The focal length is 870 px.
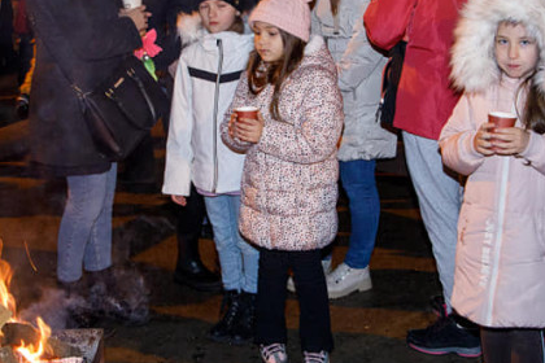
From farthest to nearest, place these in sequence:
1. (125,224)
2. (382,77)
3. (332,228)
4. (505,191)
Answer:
(125,224), (382,77), (332,228), (505,191)

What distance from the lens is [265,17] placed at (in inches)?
165

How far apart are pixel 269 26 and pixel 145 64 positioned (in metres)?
1.47

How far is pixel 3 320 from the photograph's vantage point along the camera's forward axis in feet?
11.7

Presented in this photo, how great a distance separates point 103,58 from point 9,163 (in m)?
3.82

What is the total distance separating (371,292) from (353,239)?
0.39 m

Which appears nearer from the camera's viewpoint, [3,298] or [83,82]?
[3,298]

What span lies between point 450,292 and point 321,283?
826mm

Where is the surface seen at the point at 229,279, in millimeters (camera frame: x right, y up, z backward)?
(-254, -570, -5146)

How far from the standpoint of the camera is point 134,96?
5.06 metres

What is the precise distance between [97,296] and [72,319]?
30 centimetres

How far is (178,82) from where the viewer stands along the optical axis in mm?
4893

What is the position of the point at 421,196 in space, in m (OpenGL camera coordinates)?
(0.81, -0.08, -4.81)

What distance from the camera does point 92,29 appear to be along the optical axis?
4836 millimetres

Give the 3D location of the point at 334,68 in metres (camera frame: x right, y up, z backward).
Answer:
(0.31, 0.57, -4.39)

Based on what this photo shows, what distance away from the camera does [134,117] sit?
5.04 meters

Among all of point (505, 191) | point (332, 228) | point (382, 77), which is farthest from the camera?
point (382, 77)

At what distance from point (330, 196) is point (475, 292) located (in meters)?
0.90

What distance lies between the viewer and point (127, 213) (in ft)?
23.5

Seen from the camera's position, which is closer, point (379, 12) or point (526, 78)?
point (526, 78)

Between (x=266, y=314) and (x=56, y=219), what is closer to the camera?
(x=266, y=314)

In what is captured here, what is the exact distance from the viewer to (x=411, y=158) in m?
4.77

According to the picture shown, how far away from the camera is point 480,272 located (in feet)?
12.5
